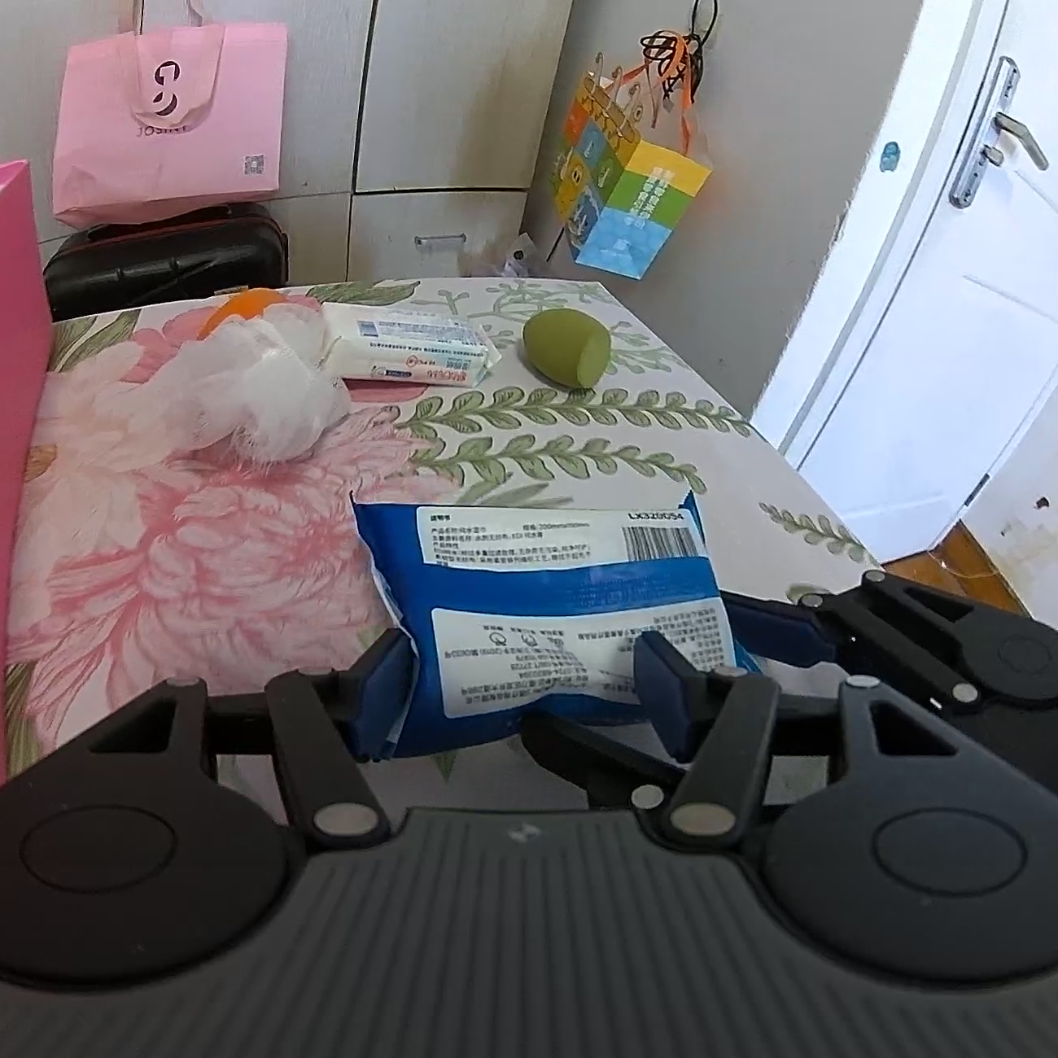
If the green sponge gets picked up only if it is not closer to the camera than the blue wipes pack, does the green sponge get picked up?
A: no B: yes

B

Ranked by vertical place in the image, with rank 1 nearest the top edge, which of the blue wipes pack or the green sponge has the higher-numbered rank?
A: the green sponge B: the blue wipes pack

B

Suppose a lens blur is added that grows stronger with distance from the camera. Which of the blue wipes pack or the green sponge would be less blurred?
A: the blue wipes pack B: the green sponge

A

